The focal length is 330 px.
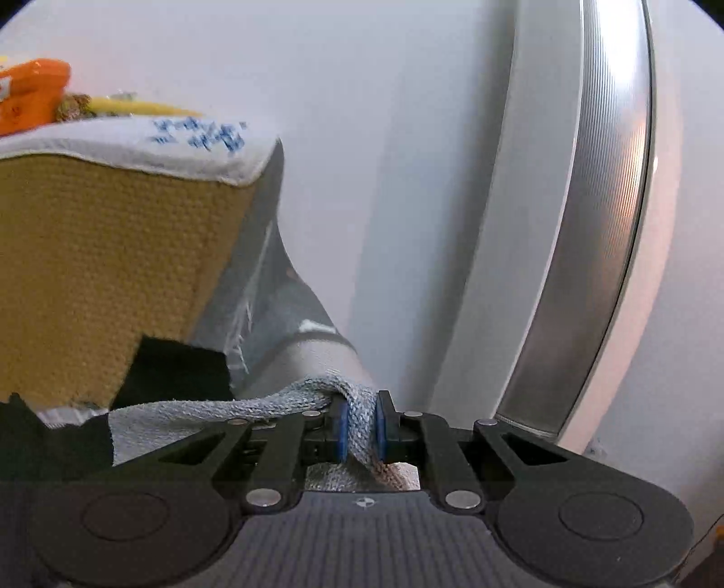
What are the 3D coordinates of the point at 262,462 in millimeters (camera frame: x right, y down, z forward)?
(-23, 34, 74)

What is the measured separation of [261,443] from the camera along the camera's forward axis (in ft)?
0.287

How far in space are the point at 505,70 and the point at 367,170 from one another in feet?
1.390

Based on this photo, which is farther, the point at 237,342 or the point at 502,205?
the point at 502,205

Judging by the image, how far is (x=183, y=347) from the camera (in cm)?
44.7

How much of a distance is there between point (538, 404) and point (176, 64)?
1.020 meters

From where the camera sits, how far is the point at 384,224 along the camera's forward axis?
66.4 centimetres

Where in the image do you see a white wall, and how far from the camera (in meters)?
[385,136], 0.586 meters

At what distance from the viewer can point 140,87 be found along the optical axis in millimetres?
421

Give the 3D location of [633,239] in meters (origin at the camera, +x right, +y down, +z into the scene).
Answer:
(0.540, -0.159, 0.485)

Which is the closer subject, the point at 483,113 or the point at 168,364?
the point at 168,364

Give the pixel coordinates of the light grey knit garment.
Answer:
[235,407]

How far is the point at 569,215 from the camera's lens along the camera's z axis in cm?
52.0

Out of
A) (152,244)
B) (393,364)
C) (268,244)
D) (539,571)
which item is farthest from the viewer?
(393,364)

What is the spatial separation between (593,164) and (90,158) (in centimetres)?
83.6

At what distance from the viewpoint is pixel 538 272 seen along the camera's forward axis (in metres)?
0.582

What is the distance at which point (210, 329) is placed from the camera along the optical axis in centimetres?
47.9

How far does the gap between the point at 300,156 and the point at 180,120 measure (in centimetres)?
23.2

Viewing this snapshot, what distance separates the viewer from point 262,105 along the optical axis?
0.503 metres
